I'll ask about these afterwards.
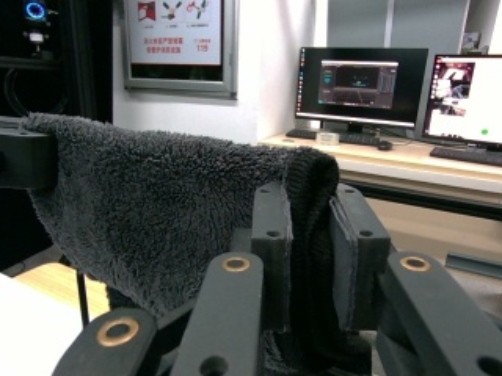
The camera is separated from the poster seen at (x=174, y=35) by 5.0 feet.
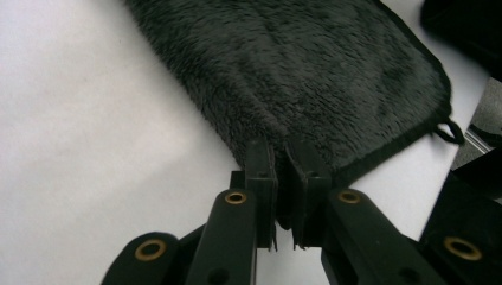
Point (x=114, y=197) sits 0.3 feet from the camera.
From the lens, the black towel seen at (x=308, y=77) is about 0.5 feet away.
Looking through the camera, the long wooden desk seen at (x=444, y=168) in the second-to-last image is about 3.8 feet away.
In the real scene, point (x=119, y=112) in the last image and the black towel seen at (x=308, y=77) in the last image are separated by 0.3 feet, point to point.
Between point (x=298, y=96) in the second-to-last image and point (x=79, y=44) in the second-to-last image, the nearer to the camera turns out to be point (x=79, y=44) in the second-to-last image.
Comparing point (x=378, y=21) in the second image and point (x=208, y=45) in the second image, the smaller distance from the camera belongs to point (x=208, y=45) in the second image.
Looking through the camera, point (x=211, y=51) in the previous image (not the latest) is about 4.8 feet away.
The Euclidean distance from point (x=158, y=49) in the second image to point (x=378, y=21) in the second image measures 0.5 feet.
